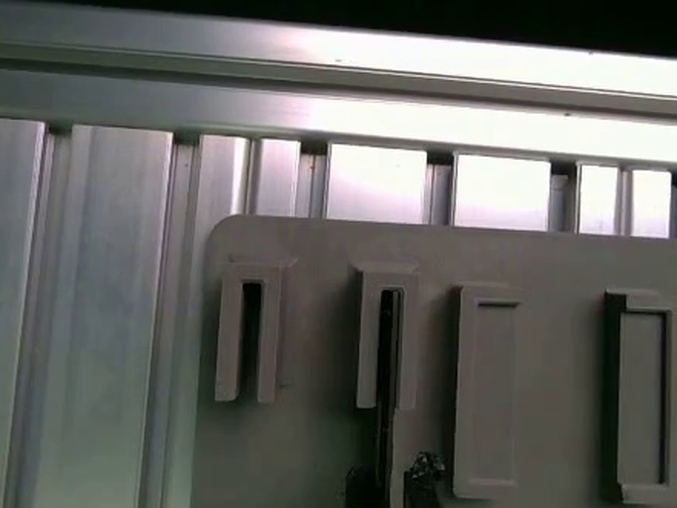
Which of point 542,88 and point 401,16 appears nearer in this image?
point 542,88

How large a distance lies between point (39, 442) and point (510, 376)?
139mm

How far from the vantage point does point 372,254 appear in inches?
7.14

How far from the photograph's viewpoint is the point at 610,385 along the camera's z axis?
179mm

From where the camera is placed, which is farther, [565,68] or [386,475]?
[565,68]

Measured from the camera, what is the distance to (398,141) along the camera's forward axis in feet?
0.617

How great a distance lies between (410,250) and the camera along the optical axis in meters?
0.182

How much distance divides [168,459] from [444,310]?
0.093m

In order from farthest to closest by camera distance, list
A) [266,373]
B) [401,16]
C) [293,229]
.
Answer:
[401,16]
[293,229]
[266,373]

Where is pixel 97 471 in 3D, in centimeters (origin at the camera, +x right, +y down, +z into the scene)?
(-7.1, 6.5, 18.3)

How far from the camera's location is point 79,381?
18.2cm

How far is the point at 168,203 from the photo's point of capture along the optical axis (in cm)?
18.5

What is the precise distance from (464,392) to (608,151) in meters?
0.090

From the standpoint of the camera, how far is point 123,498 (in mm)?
183

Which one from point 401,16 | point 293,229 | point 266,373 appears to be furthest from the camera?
point 401,16

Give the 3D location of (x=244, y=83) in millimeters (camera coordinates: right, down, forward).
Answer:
(-29, -53, 187)

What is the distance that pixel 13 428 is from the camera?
0.182 m

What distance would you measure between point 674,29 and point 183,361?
1.011 m

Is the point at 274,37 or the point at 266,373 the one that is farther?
the point at 274,37

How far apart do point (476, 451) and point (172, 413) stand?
0.291ft

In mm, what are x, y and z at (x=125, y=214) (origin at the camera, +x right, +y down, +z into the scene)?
(-64, -12, 184)

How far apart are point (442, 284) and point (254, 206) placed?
0.202 ft

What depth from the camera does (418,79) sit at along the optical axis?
188mm
